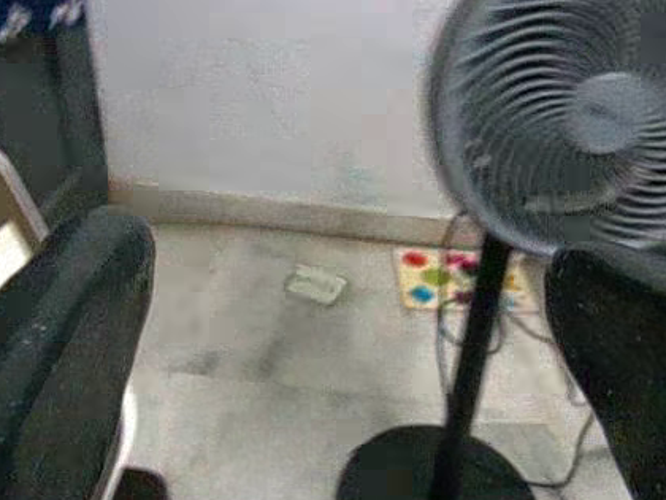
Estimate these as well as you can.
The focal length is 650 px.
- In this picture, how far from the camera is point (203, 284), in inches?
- About 49.0 in.
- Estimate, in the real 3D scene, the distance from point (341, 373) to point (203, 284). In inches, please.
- Somewhere around 13.2 in.
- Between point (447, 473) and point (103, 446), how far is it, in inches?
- Somewhere around 32.3 in.
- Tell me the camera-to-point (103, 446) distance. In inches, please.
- It's 3.3 in away.
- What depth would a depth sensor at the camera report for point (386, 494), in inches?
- 35.6 in.
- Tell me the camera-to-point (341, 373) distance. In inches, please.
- About 43.1 in from the camera.
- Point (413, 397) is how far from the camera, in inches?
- 41.8 in from the camera.
